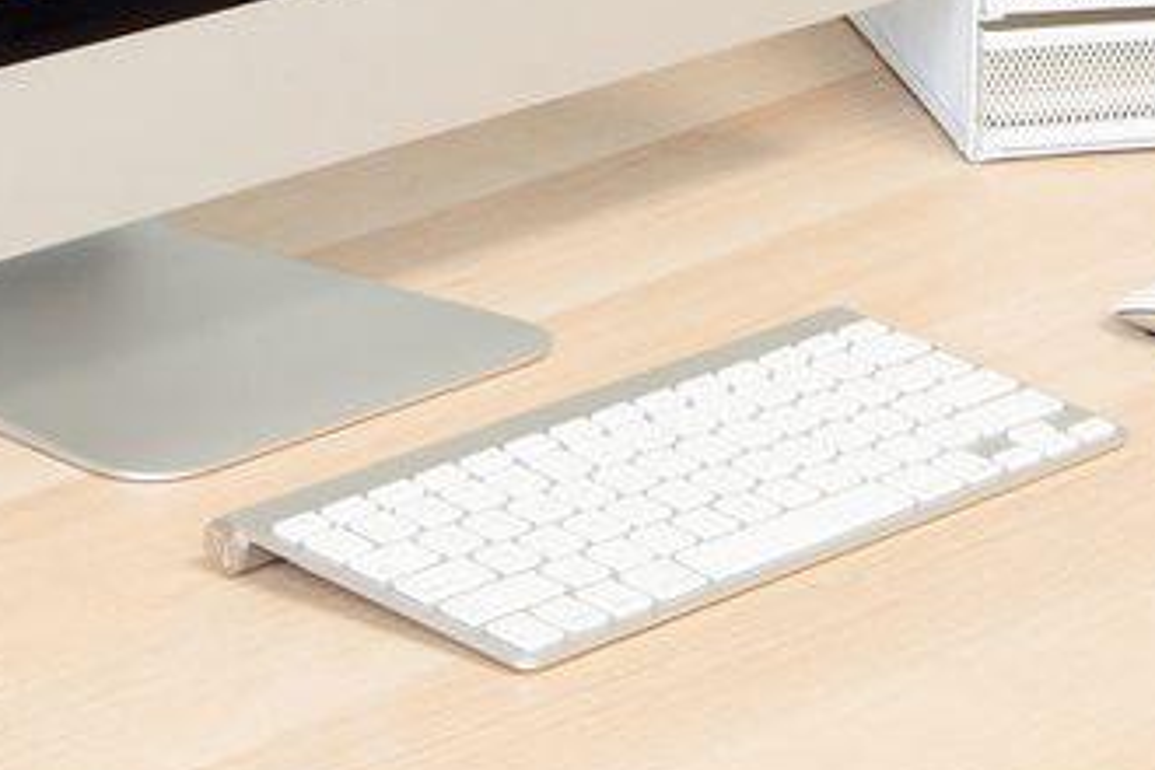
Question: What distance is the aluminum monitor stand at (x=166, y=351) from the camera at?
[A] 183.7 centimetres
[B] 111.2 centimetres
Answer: A

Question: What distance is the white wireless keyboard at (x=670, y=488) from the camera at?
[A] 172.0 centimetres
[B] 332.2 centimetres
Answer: A

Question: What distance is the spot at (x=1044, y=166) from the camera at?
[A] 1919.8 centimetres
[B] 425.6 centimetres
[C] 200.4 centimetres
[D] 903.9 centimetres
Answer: C

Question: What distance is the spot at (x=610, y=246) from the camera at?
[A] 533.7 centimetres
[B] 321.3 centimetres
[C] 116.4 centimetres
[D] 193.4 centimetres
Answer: D

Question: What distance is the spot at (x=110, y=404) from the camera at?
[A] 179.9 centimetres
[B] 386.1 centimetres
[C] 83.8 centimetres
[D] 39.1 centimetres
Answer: A

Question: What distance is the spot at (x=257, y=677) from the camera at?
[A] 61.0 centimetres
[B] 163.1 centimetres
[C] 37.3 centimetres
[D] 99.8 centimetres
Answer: B

